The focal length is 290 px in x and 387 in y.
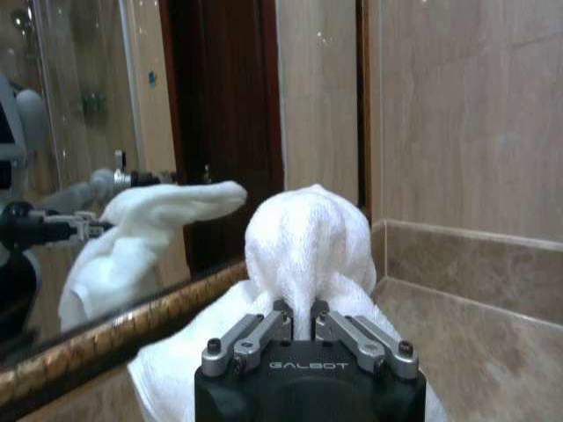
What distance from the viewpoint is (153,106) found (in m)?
1.566

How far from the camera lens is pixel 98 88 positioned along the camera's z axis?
2.070 metres

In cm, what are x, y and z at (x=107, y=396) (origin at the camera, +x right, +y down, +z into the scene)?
(-19.0, 14.6, 30.8)

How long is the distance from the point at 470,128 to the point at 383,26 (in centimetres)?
28.0

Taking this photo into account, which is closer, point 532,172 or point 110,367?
point 110,367

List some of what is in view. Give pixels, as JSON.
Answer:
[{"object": "towel", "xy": [303, 236]}]

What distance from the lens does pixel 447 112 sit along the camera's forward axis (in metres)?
0.640

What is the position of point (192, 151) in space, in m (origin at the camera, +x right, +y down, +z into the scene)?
(-0.473, -0.242, 1.475)

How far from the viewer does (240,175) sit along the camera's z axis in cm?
130.6

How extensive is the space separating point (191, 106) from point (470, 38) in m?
1.226

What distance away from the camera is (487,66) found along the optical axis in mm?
582

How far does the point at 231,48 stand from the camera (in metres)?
1.243

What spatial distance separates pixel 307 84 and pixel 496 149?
0.514 metres

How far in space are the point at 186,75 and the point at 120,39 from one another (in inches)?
23.25

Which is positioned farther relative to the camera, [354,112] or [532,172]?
[354,112]

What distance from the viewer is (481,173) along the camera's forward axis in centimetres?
60.9

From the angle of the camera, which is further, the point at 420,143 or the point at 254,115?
the point at 254,115

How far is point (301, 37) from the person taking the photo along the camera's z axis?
0.884 m
